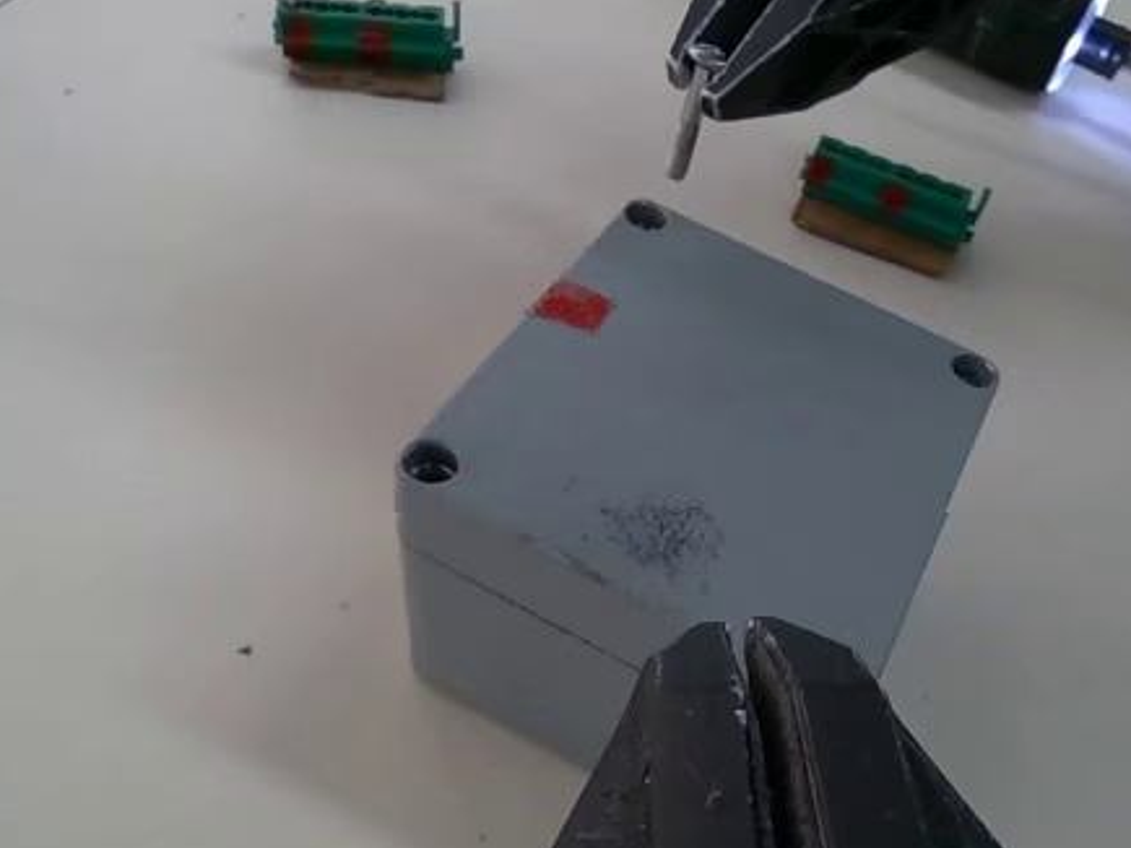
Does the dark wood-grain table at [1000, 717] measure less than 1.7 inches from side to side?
I can't spot any dark wood-grain table.

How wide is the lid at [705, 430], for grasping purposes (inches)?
about 3 inches

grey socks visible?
no

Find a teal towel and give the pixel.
The camera can't see the teal towel from here.

